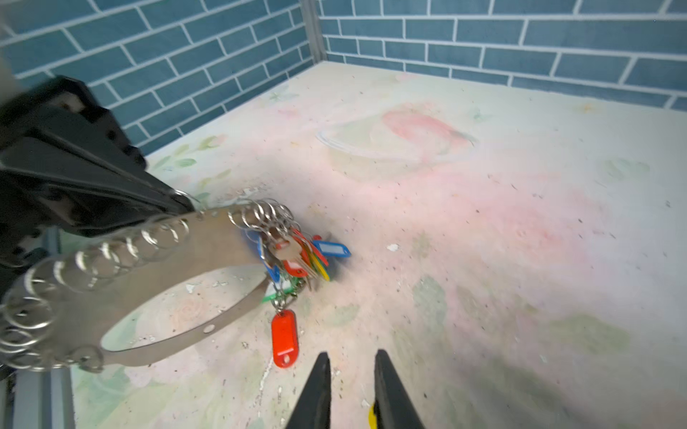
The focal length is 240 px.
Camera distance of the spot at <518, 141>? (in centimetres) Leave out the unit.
34.7
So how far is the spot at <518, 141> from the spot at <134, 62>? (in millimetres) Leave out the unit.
731
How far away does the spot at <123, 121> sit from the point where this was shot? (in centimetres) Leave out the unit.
52.5
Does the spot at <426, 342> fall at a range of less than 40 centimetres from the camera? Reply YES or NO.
YES
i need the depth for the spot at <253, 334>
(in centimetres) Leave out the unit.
23.2
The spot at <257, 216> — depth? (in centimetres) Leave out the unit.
16.2
